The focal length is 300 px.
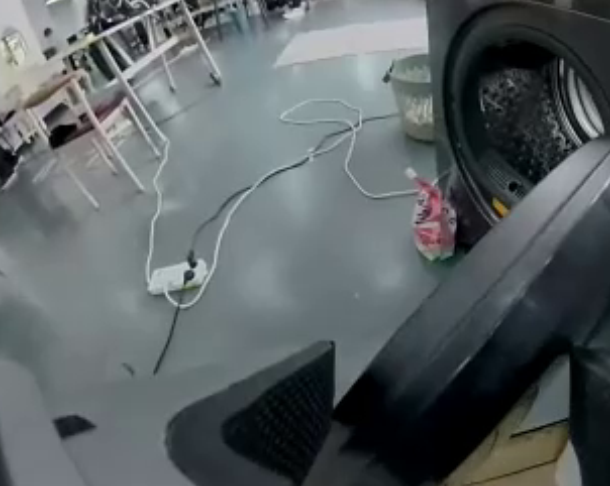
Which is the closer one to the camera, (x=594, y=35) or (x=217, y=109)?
(x=594, y=35)

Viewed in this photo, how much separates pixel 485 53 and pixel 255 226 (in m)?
1.008

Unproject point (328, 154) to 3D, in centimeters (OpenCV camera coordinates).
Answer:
(9.3, -41.1, 141.6)

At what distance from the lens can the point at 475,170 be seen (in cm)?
61.9

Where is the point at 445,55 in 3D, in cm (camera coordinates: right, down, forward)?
(26.2, -39.3, 50.9)

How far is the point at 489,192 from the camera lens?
592 millimetres

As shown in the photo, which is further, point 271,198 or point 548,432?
point 271,198

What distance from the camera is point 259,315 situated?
983 millimetres

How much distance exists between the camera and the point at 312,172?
1.359m

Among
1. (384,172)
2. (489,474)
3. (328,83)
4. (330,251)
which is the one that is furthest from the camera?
(328,83)

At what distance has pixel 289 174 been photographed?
1.402 metres

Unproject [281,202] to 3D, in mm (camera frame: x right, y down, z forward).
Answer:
(-96, -161, 1289)

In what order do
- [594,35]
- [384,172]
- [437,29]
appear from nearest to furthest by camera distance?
[594,35], [437,29], [384,172]

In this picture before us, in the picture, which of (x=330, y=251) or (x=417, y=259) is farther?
(x=330, y=251)

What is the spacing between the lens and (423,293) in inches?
32.62

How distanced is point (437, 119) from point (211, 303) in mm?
906

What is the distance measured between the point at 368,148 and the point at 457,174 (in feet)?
2.341

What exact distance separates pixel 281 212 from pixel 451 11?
949 mm

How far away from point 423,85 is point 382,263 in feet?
2.330

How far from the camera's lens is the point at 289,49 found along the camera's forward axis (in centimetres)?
281.0

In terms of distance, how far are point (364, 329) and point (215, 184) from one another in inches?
41.23

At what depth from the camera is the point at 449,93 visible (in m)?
0.577

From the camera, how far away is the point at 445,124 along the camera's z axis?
2.112 ft
